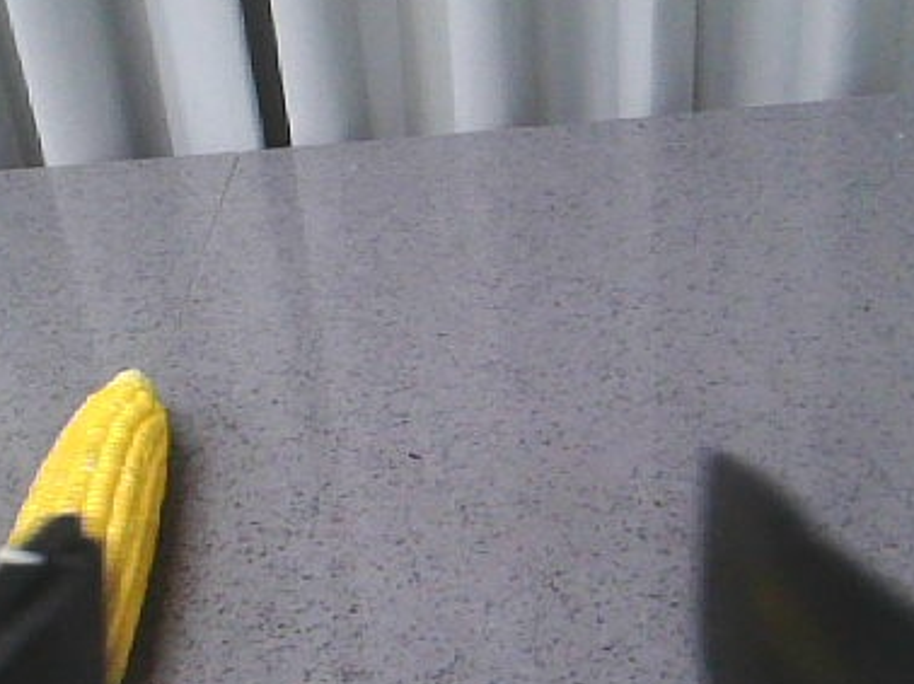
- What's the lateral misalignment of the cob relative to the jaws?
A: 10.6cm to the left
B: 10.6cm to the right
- A
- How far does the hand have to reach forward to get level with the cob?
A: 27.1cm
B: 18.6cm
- A
